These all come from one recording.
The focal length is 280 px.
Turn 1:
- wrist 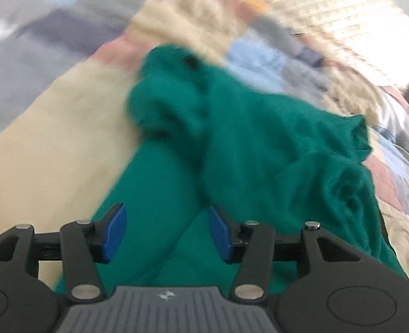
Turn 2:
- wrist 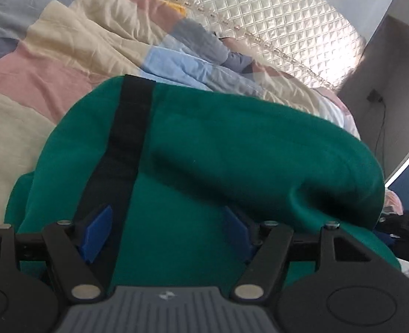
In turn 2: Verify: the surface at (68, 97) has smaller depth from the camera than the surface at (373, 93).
Yes
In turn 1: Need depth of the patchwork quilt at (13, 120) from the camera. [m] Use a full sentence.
From the look of it, the patchwork quilt at (13, 120) is 0.263 metres from the camera.
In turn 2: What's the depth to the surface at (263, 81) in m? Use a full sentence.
The range from the camera to the surface at (263, 81) is 0.776 metres.
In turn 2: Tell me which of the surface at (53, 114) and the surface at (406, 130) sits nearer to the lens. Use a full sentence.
The nearer to the camera, of the surface at (53, 114) and the surface at (406, 130), is the surface at (53, 114).
